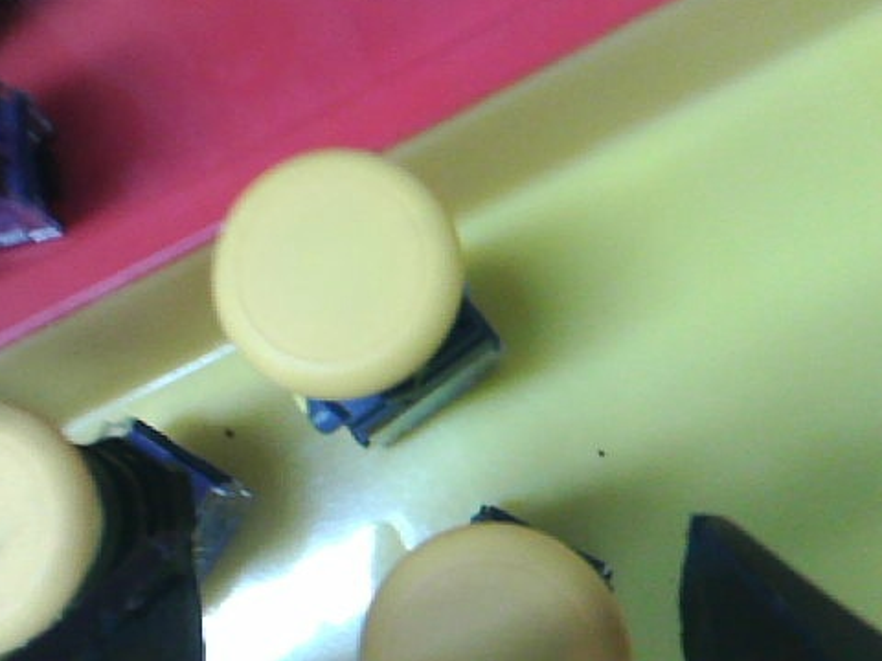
**Question:** How wide should I open the fingers to get around the yellow button at 337,263?
**Answer:** 3.9 centimeters.

**Question:** depth of the red tray at 254,46
**Answer:** 22.9 centimeters.

